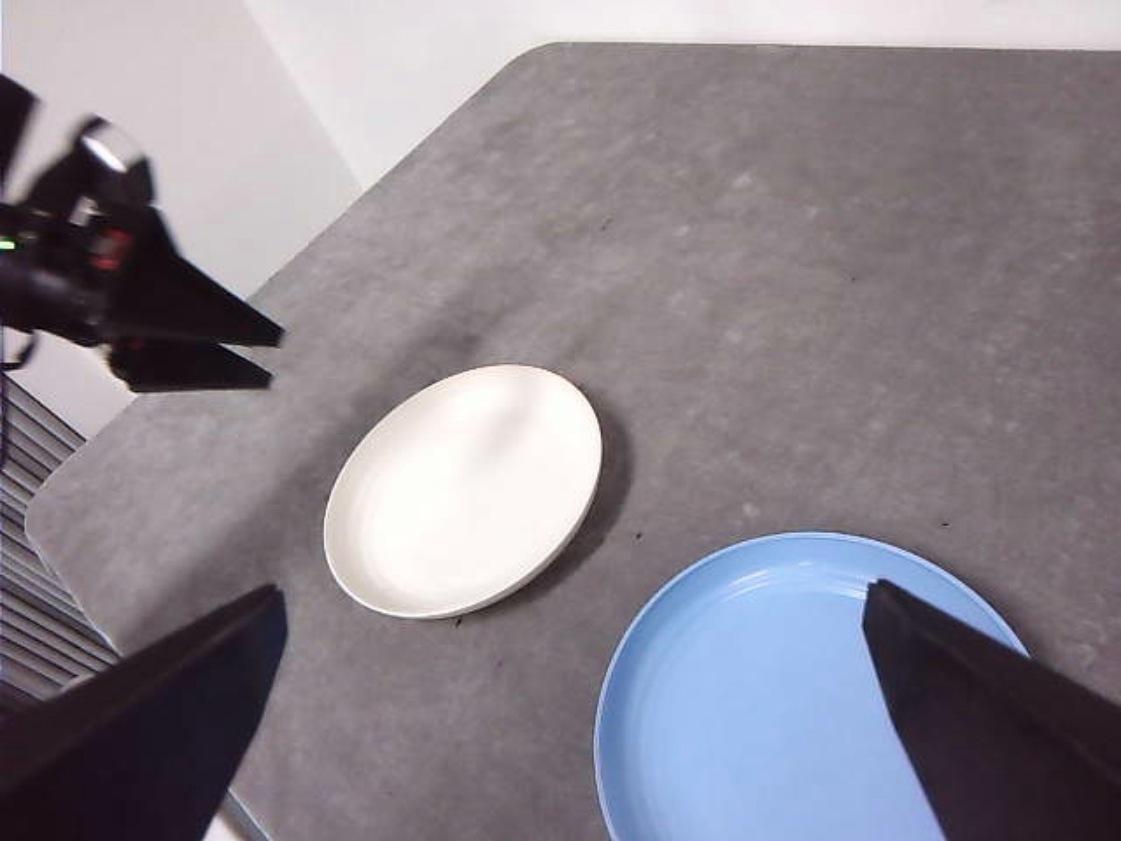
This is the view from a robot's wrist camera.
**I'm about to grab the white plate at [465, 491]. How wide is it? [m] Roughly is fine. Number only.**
0.20

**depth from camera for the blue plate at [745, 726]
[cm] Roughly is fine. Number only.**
38

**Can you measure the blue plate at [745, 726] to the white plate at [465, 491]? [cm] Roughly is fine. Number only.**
25

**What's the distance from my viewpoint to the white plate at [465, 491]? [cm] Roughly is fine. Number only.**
55

